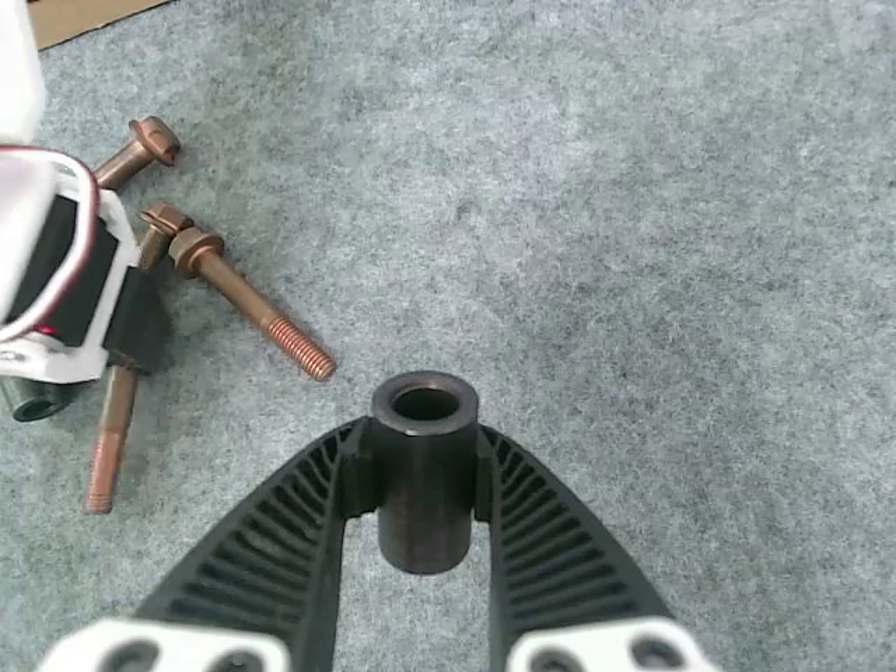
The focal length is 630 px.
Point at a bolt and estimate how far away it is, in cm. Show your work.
Location: (198, 248)
Edge pixels: (176, 236), (331, 358)
Apparent size = sqrt((331 - 176)^2 + (358 - 236)^2) = 197 px
True size ≈ 7.2 cm
Depth = focal length * true size / apparent size = 630 * 7.2 / 197 = 23.0 cm
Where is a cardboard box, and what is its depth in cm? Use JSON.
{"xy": [58, 20], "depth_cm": 26.7}
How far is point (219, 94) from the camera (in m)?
0.26
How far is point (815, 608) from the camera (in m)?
0.19
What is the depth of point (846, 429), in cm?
20.1
